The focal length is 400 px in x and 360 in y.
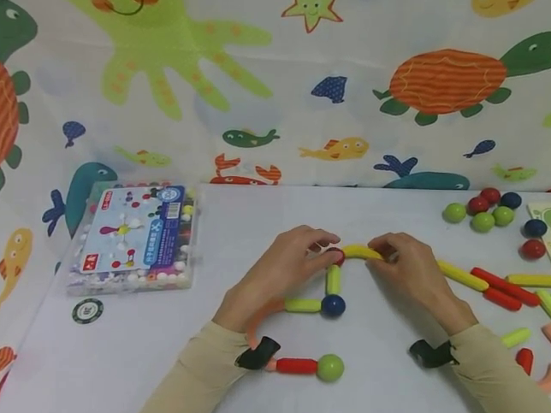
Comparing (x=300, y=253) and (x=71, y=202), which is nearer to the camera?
(x=300, y=253)

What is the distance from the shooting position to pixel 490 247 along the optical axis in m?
0.61

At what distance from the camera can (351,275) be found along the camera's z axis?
606 mm

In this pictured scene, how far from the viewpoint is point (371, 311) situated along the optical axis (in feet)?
1.86

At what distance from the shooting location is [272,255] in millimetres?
494

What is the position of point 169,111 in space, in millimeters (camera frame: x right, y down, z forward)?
(-147, -149, 594)

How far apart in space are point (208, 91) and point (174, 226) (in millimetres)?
228

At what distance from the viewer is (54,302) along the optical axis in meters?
0.61

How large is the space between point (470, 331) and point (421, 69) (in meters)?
0.36

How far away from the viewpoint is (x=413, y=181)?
0.70m

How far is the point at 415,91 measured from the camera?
1.700 ft

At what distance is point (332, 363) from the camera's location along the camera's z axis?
0.50m

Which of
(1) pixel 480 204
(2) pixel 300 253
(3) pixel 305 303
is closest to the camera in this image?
(2) pixel 300 253

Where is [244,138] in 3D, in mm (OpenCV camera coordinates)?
(-45, -115, 628)

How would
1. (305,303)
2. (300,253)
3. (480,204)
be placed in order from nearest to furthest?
1. (300,253)
2. (305,303)
3. (480,204)

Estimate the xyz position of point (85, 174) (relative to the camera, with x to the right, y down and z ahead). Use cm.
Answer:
(-31.0, -5.7, 70.7)

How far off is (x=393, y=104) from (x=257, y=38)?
0.688 feet

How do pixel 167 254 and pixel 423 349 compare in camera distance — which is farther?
pixel 167 254

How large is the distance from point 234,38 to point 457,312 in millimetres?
450

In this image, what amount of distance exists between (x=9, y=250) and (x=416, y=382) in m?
0.54

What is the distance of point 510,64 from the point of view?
0.47 meters

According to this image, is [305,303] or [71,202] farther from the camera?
[71,202]

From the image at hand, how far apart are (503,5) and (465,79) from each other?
10.2cm
